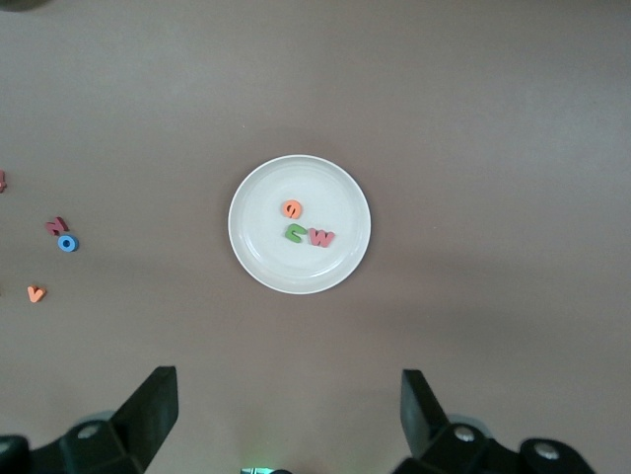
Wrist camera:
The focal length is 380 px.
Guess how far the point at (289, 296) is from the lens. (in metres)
0.585 metres
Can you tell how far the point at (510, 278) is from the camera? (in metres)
0.574 metres
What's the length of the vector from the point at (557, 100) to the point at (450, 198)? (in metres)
0.192 metres
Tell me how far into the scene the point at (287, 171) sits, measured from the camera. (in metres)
0.531 metres
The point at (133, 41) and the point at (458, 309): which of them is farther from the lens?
the point at (458, 309)
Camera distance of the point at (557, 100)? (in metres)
0.515 metres
